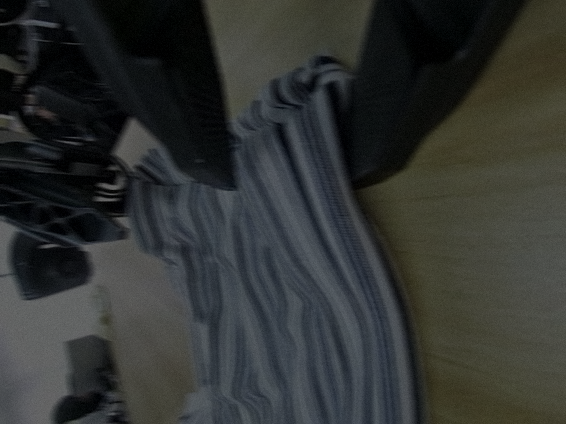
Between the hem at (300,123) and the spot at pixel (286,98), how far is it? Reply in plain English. It comes to 0.021 meters.
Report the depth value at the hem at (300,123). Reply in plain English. About 0.092 meters.
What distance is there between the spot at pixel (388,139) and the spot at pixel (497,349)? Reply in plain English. Around 0.066 meters, point to point.
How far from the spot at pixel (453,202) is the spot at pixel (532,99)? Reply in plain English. That's roughly 0.030 meters.
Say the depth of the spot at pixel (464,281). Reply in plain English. I'd estimate 0.078 meters.
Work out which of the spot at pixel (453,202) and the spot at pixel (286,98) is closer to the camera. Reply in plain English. Going with the spot at pixel (453,202).
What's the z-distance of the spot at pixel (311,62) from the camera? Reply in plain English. About 0.102 meters.
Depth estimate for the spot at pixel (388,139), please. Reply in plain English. It's roughly 0.067 meters from the lens.
